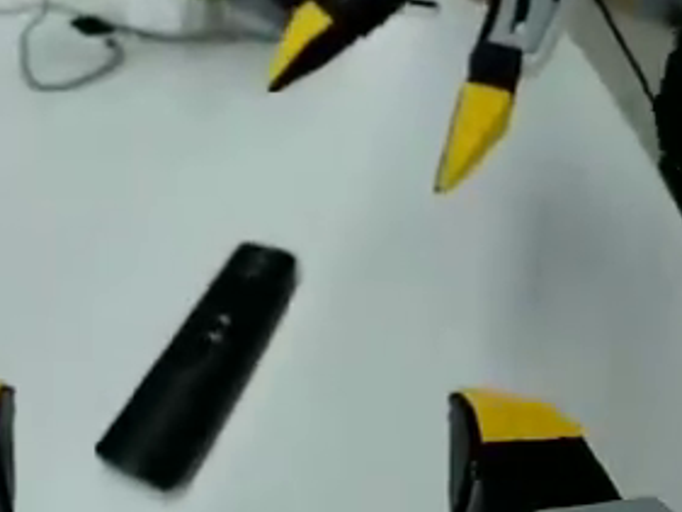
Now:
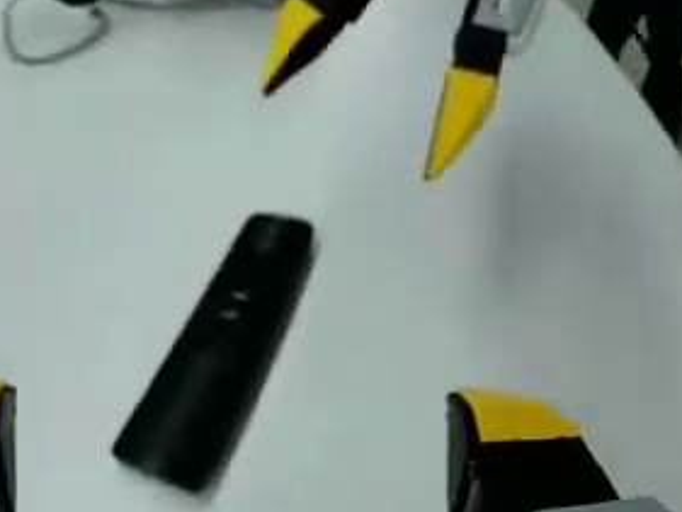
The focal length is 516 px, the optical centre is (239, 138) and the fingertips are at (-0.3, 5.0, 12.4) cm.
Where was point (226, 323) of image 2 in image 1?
[210, 343]
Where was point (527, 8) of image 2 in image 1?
[543, 29]
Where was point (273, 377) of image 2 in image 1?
[248, 392]
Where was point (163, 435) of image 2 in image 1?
[144, 439]
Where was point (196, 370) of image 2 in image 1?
[177, 383]
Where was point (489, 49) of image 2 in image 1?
[504, 67]
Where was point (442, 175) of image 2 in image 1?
[455, 188]
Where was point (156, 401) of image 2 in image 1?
[139, 409]
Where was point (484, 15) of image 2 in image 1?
[500, 34]
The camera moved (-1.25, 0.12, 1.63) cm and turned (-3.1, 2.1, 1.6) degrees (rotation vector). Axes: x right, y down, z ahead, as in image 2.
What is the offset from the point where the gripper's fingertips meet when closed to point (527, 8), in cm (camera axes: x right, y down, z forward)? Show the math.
Match in image 1: (543, 29)
Lens distortion: too large to triangulate
Depth by eye ≈ 19.7 cm
Right of the camera ≈ 12.7 cm
Down from the camera ≈ -5.7 cm
From the fingertips = (right, down, depth) - fingertips = (12.7, -5.7, 19.7) - (-0.3, 5.0, 12.4) = (13.0, -10.7, 7.3) cm
Between the fingers? no
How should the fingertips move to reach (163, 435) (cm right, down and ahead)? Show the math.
Match in image 1: (144, 439)
Lens distortion: too large to triangulate
Depth by eye ≈ 16.8 cm
Right of the camera ≈ -2.8 cm
Down from the camera ≈ 11.1 cm
From the fingertips = (right, down, depth) - fingertips = (-2.8, 11.1, 16.8) - (-0.3, 5.0, 12.4) = (-2.5, 6.1, 4.4) cm
Between the fingers? no
